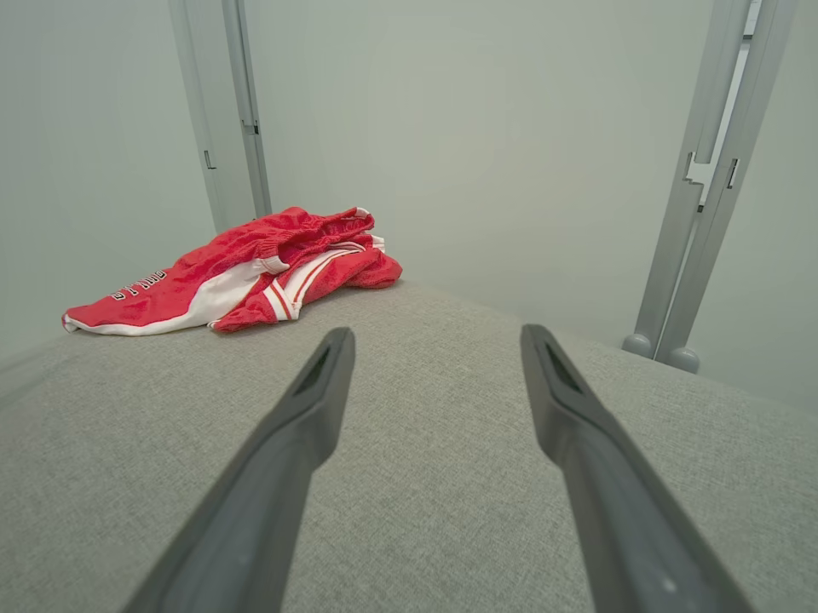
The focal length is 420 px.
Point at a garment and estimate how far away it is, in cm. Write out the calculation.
Pixel: (296, 254)
Edges: (96, 332), (370, 235)
Apparent size = √((370 - 96)² + (332 - 235)²) = 291 px
True size ≈ 29.8 cm
Distance from the camera = focal length × true size / apparent size = 420 × 29.8 / 291 = 43.0 cm
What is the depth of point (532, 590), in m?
0.171
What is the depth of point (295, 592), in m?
0.173
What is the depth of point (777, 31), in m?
0.428
